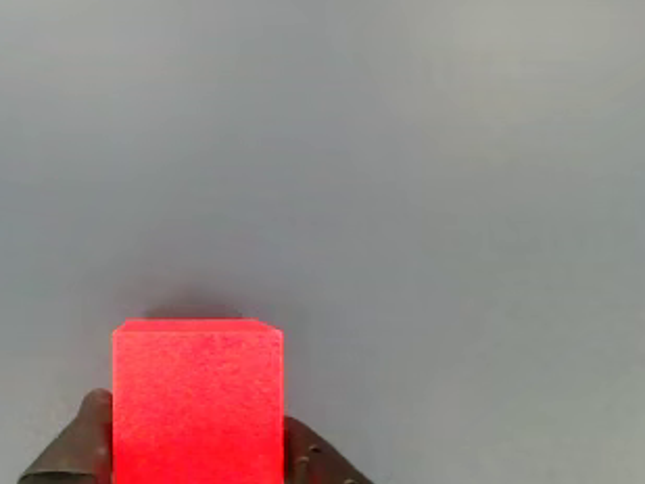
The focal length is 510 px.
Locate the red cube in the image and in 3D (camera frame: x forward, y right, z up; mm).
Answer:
[197,407], at (109, -27, -37)

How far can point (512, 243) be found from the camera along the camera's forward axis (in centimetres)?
17.1

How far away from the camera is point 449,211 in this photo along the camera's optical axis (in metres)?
0.167

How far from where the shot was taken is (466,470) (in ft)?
0.533

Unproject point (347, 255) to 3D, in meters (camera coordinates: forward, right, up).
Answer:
(0.157, 0.006, -0.004)

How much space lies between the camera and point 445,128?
168 mm

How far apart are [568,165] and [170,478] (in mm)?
144

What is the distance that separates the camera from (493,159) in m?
0.172

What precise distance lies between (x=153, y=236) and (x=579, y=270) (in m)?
0.125

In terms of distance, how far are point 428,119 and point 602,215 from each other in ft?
0.191

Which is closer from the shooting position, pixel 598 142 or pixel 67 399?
pixel 67 399

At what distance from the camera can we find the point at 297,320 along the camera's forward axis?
0.496 ft

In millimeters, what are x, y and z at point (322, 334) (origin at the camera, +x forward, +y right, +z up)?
(153, -1, -27)

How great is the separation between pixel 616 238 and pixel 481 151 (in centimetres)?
4.7

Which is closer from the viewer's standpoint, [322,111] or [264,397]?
[264,397]

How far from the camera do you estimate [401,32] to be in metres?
0.166

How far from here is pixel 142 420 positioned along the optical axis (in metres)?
0.105
